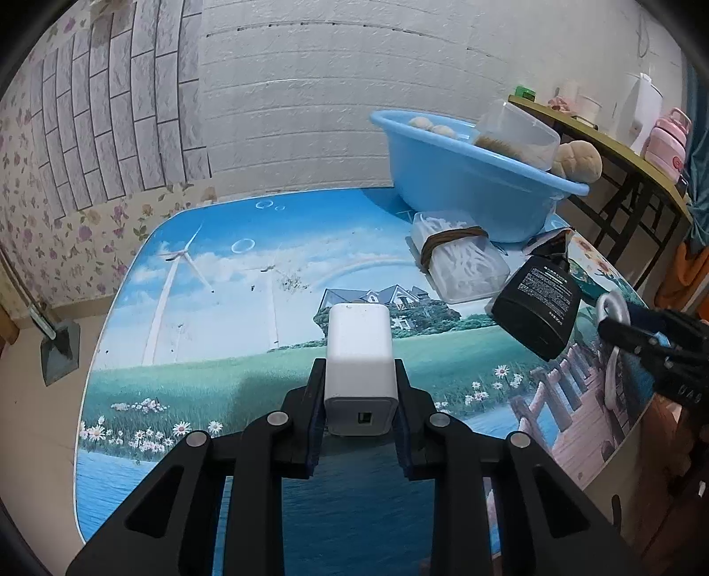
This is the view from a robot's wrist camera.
(1) Of the two, the basin at pixel x=461, y=186 and the charger at pixel x=359, y=355, which is closest to the camera?
Solution: Of the charger at pixel x=359, y=355 and the basin at pixel x=461, y=186, the one nearer the lens is the charger.
(2) The worktop at pixel x=248, y=275 — depth?
Solution: The z-distance from the camera to the worktop at pixel x=248, y=275 is 19.2 cm.
(3) Let me know the depth of the black bottle at pixel x=539, y=301.
Solution: The scene depth at the black bottle at pixel x=539, y=301 is 15.3 cm.
(4) What's the distance from my viewpoint to the spot at pixel x=496, y=197?
Solution: Measured from the camera, the spot at pixel x=496, y=197 is 19.3 cm away.
